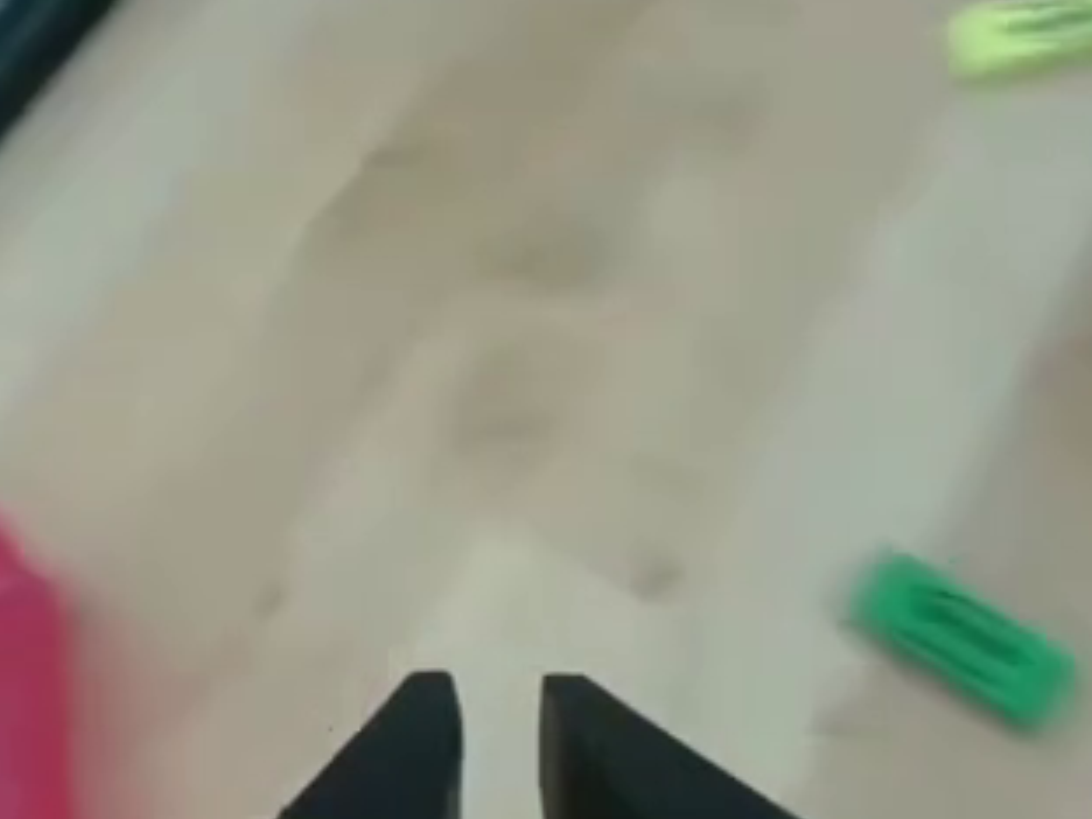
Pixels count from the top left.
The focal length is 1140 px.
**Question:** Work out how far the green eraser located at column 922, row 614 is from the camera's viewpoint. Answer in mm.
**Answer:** 258 mm

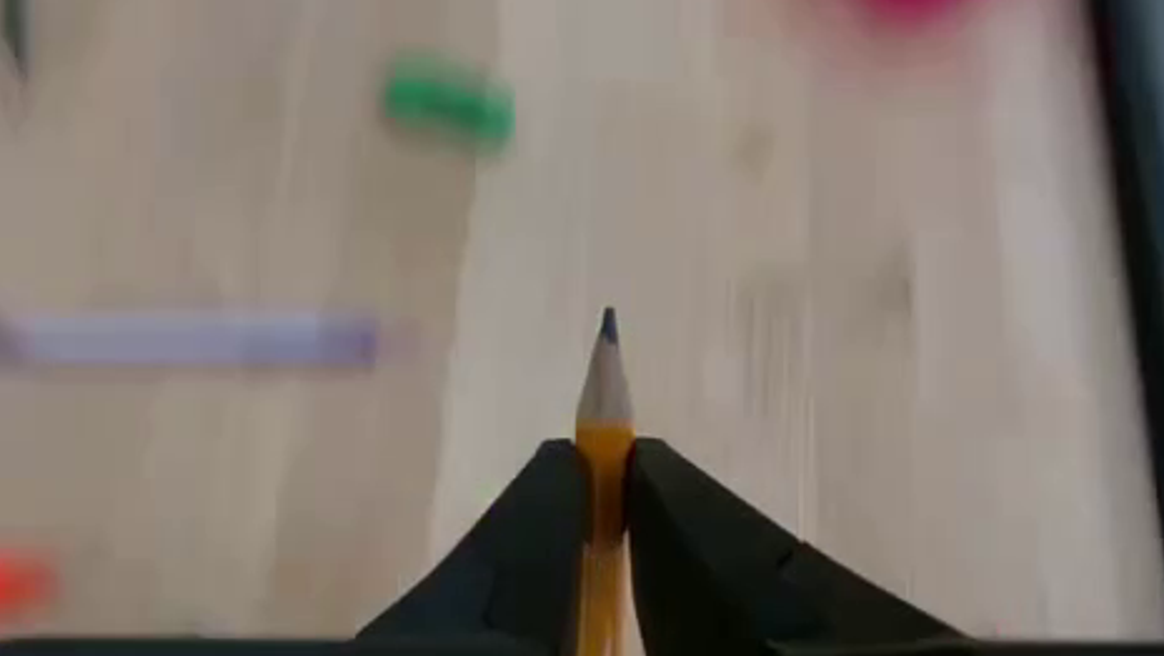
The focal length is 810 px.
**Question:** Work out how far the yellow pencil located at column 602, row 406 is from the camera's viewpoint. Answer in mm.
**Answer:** 103 mm

